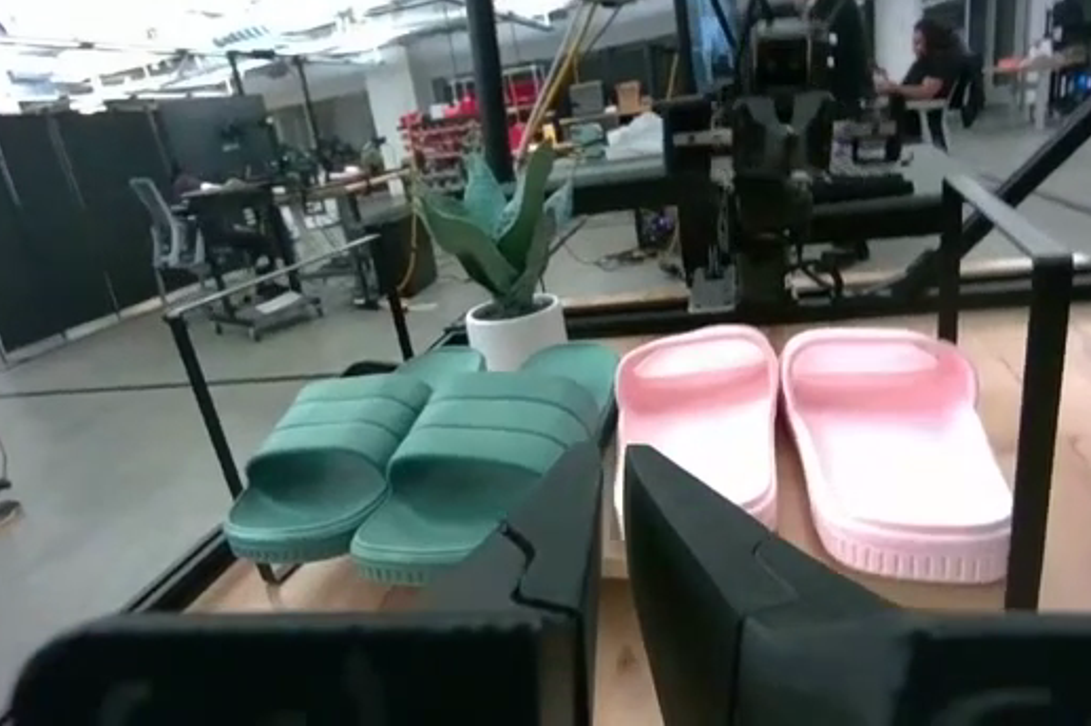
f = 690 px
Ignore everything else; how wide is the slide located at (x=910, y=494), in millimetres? Around 92 millimetres
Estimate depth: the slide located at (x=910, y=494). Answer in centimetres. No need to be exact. Around 31 centimetres
